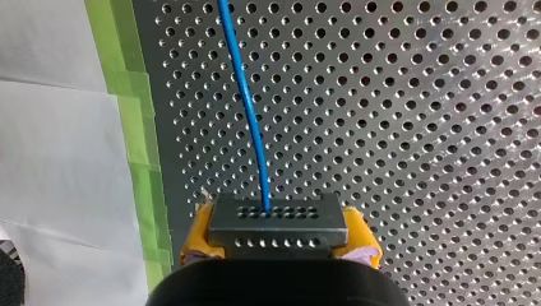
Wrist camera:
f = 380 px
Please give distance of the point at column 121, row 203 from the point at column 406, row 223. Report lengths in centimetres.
34.2 centimetres.
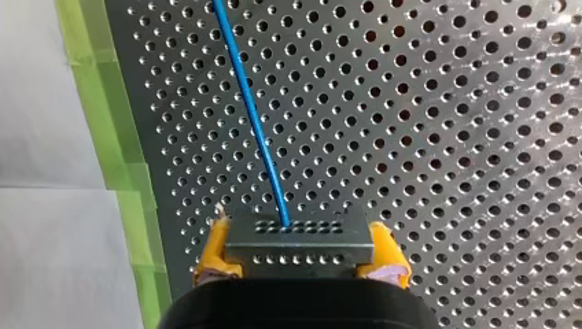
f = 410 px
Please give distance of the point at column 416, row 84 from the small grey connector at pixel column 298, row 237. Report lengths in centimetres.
22.7 centimetres.
